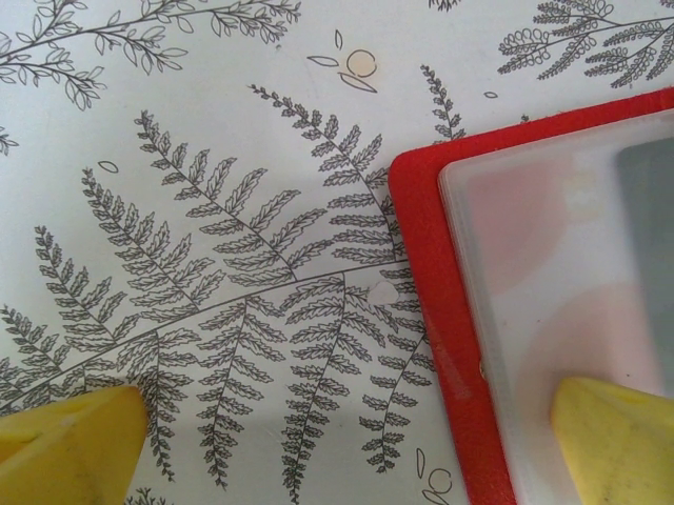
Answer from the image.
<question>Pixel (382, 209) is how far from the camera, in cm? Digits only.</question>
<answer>10.2</answer>
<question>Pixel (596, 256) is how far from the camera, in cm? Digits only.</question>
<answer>9.8</answer>
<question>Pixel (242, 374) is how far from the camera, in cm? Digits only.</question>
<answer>9.9</answer>
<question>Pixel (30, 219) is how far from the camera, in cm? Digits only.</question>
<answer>10.0</answer>
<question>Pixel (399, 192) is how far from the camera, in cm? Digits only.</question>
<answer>9.7</answer>
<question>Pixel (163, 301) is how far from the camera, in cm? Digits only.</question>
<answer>10.0</answer>
